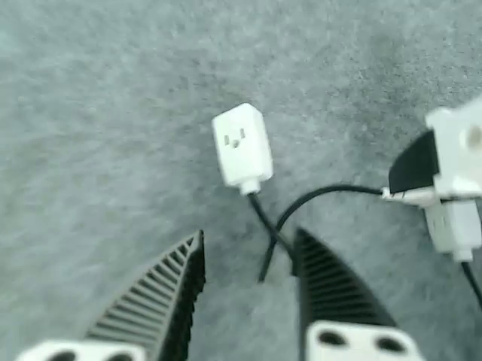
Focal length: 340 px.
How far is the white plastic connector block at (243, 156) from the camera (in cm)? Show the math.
Actual size ~ 5.6 cm
Endpoints: (234, 107), (251, 191)
Apparent size = sqrt((251 - 234)**2 + (191 - 107)**2) = 86 px
Depth = focal length * actual size / apparent size = 340 * 5.6 / 86 = 22.1 cm
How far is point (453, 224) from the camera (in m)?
0.240
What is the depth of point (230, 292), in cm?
20.2
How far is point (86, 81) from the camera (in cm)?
23.1
